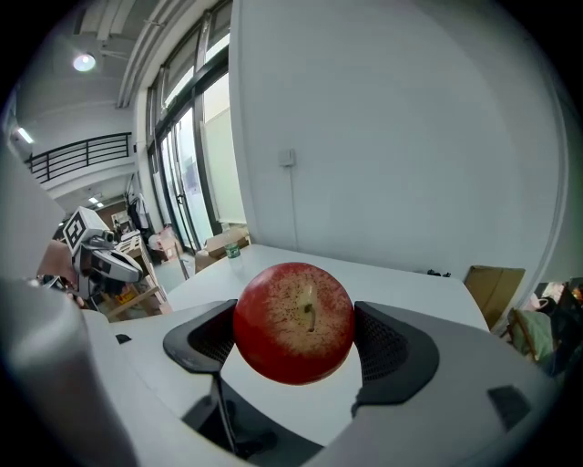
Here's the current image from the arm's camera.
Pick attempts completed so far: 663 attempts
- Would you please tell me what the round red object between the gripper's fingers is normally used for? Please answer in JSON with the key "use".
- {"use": "eating"}
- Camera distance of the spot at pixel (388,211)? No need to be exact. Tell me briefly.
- Depth: 21 inches.
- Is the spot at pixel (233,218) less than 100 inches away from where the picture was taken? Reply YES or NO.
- YES
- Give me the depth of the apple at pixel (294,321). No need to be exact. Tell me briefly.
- About 3 inches from the camera.
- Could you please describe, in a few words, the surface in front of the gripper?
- A plain white tabletop
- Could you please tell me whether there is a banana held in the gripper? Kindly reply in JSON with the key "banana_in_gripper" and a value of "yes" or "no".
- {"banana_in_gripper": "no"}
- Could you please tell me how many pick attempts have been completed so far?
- So far, 663 pick attempts have been completed.
